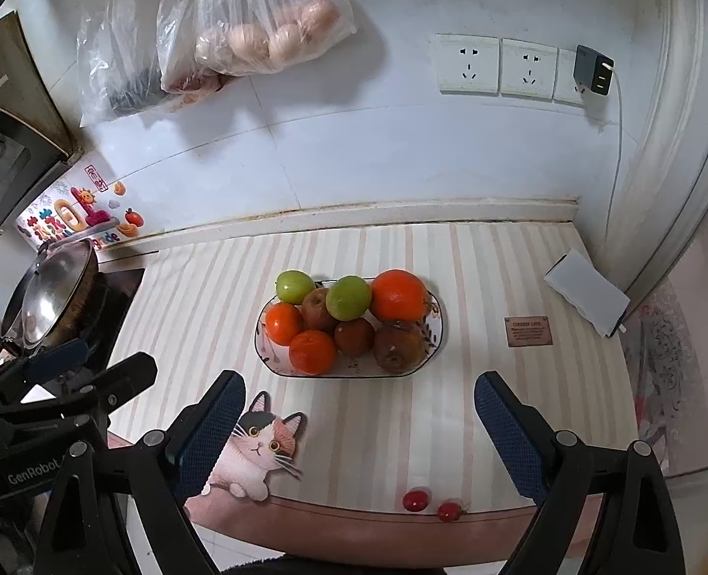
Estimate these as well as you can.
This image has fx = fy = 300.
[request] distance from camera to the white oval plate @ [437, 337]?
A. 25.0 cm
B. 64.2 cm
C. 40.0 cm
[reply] C
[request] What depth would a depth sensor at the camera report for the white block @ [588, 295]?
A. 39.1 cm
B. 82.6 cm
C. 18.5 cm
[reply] A
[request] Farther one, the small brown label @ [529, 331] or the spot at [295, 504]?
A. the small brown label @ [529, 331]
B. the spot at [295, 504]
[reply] A
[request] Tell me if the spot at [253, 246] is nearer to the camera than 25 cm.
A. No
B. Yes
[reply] A
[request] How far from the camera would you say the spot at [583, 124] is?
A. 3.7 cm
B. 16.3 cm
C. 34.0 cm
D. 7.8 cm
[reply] C
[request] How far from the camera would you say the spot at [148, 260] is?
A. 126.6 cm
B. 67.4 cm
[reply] B
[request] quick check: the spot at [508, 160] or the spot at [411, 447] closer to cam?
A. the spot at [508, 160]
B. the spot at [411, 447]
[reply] B
